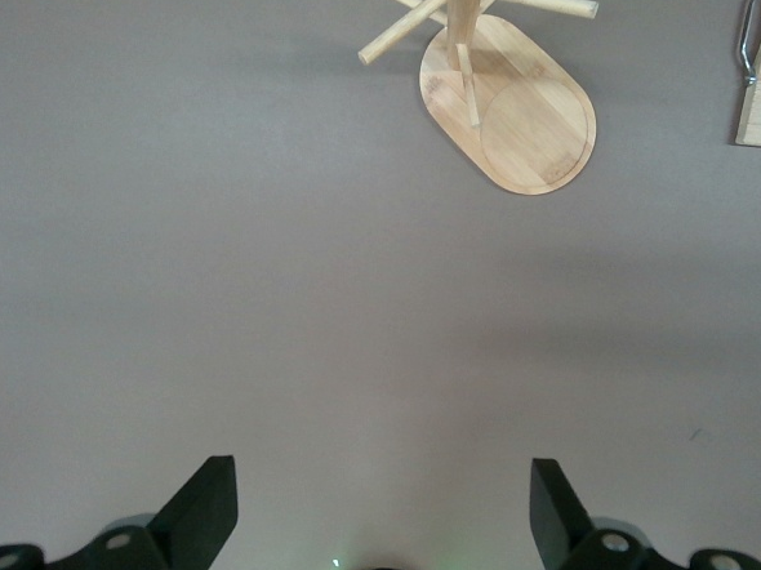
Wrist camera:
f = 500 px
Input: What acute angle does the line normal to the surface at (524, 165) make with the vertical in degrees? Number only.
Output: 1
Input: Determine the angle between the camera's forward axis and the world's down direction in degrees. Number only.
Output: 13
